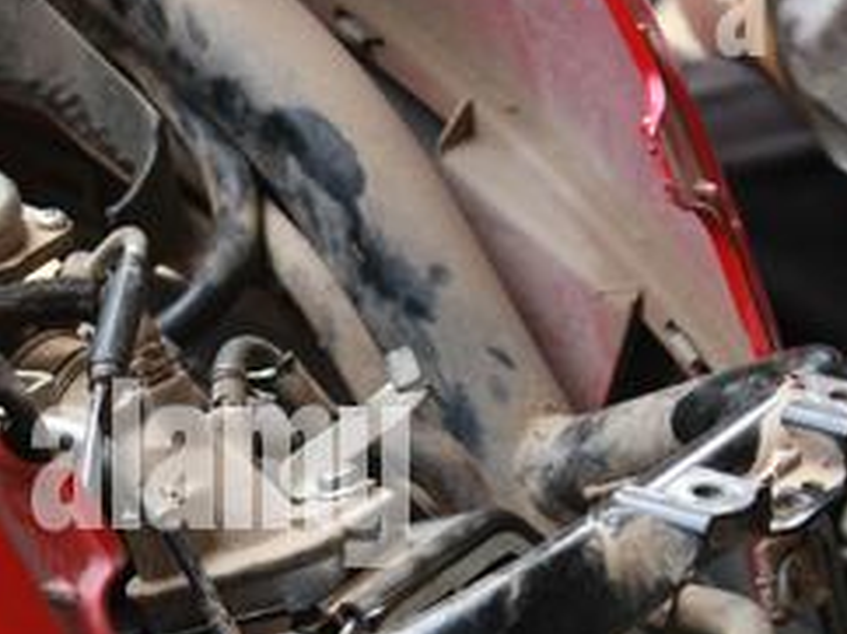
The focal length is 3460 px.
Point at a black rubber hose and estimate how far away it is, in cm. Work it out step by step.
Position in the image: (225, 232)
Endpoints: (187, 345), (218, 131)
Apparent span = sqrt((218 - 187)**2 + (345 - 131)**2) = 216 px
Actual span ~ 9.4 cm
Distance = focal length * actual span / apparent span = 3460 * 9.4 / 216 = 150.6 cm
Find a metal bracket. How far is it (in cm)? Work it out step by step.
Position in the image: (698, 499)
Endpoints: (617, 499), (764, 499)
Apparent span = 764 - 617 = 147 px
Actual span ~ 4.8 cm
Distance = focal length * actual span / apparent span = 3460 * 4.8 / 147 = 113.0 cm
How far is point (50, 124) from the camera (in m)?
1.566
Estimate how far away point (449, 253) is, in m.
1.476
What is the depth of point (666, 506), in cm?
112.5
